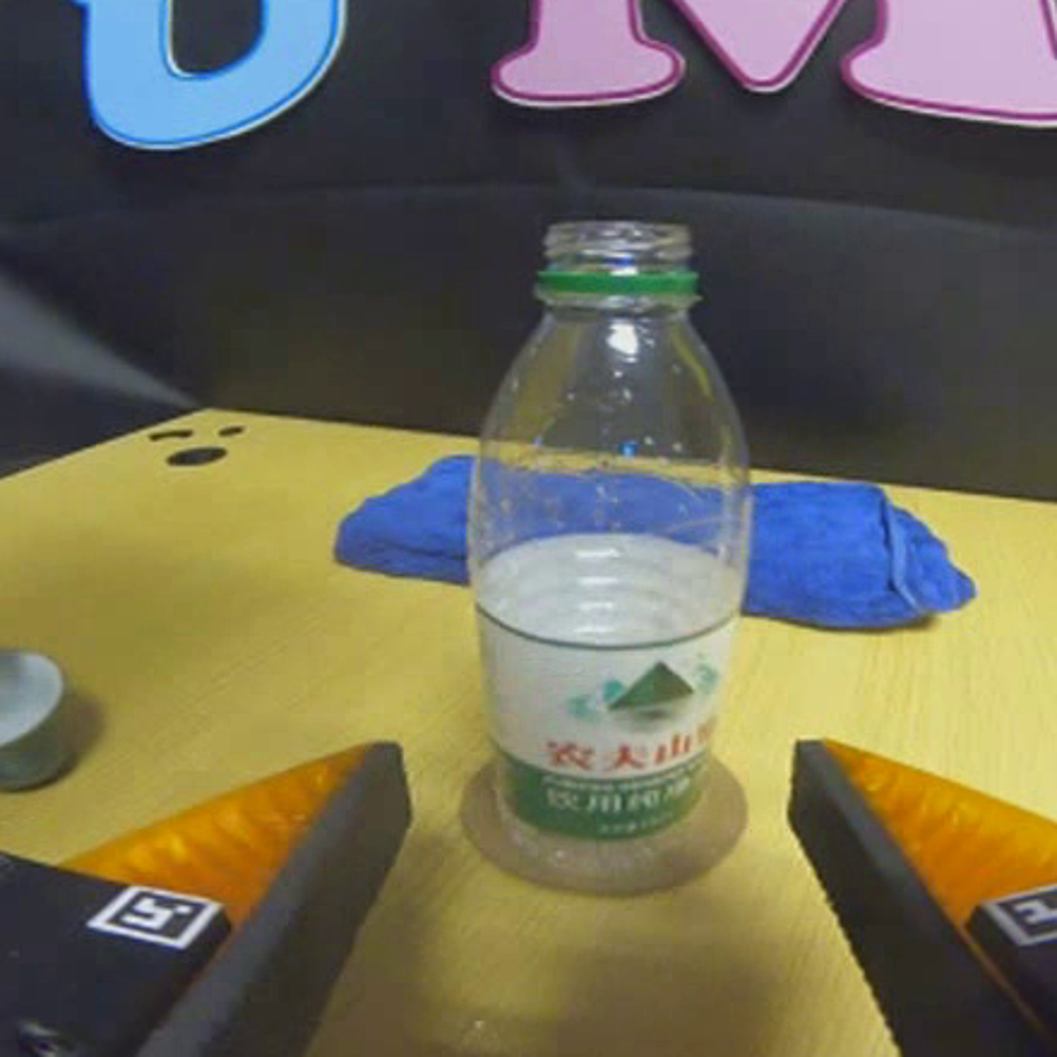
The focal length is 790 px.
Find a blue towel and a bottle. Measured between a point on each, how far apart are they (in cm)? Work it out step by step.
Blue towel: pixel (846, 568), depth ~ 42.9 cm
Bottle: pixel (611, 503), depth ~ 17.3 cm
Difference across the image ~ 14.7 cm
Depth difference = 42.9 - 17.3 = 25.6 cm
Straight-line distance = sqrt(difference across the image**2 + depth difference**2) = sqrt(14.7**2 + 25.6**2) = 29.5 cm
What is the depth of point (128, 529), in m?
0.520
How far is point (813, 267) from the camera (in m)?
0.501
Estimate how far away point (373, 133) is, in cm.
51.5
